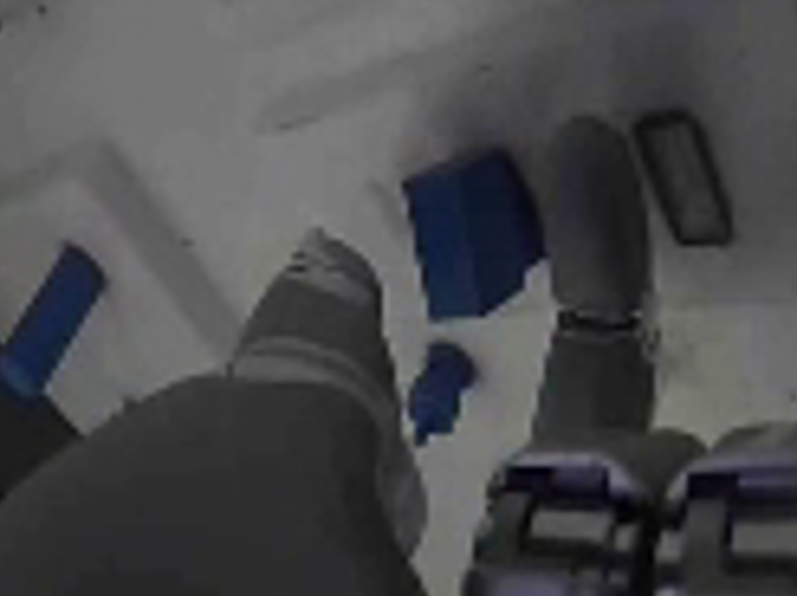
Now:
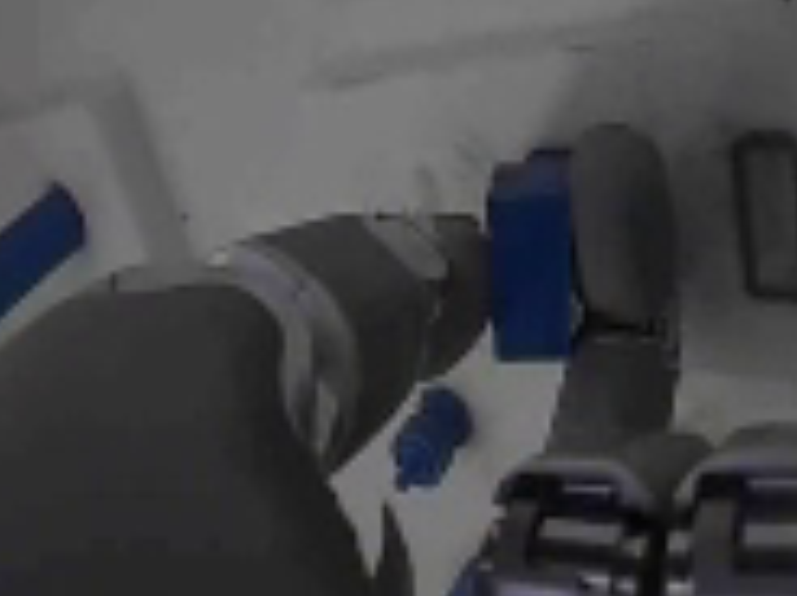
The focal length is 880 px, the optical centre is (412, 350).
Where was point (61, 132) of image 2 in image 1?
[64, 203]
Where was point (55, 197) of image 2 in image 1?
[72, 255]
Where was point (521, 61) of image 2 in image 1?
[434, 87]
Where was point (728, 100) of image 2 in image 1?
[625, 87]
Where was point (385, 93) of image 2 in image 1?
[326, 130]
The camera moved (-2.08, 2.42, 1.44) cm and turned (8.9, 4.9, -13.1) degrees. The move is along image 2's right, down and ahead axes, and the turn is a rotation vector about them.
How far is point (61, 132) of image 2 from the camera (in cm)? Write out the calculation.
Match in image 1: (64, 203)
Lens distortion: too large to triangulate
Estimated depth ≈ 21.1 cm
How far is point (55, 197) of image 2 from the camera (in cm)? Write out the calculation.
Match in image 1: (72, 255)
Lens distortion: too large to triangulate
Estimated depth ≈ 21.9 cm
